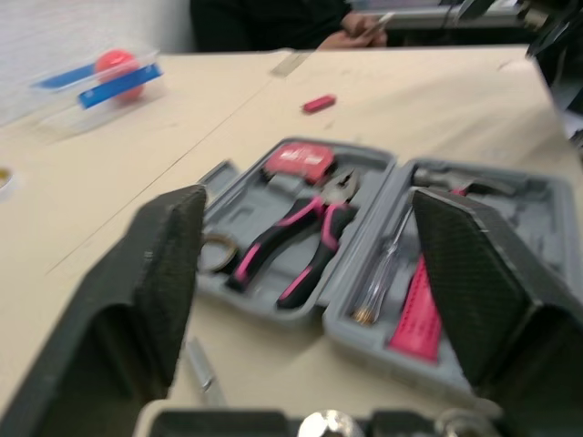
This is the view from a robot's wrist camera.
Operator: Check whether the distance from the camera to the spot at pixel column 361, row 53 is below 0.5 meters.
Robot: no
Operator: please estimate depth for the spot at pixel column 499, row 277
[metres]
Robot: Estimated at 0.062 meters.
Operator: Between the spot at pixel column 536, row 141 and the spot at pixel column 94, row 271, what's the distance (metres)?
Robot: Somewhere around 0.417 meters.
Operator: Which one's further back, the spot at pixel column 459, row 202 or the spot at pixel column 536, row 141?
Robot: The spot at pixel column 536, row 141, it's more distant.
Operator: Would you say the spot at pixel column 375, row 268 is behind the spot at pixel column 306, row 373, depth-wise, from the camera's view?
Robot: yes
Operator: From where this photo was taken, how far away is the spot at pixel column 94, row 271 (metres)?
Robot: Roughly 0.062 meters.
